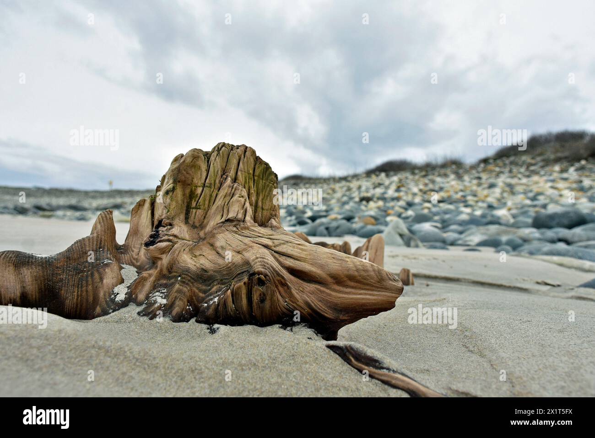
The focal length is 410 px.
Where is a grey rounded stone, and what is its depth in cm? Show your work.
Pixel: (559, 219)
Opposite edges: (532, 221), (586, 217)
Size in pixels = √((586 - 532)² + (221 - 217)²) = 54 px
Real size ≈ 38.9 cm
Depth = focal length × real size / size in pixels = 410 × 38.9 / 54 = 295.4 cm
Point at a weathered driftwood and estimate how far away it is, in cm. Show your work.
Pixel: (380, 370)
Opposite edges: (327, 343), (443, 396)
Size in pixels = √((443 - 327)² + (396 - 343)²) = 128 px
Real size ≈ 25.7 cm
Depth = focal length × real size / size in pixels = 410 × 25.7 / 128 = 82.3 cm
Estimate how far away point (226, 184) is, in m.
1.14
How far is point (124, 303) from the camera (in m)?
0.98
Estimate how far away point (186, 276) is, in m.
0.99
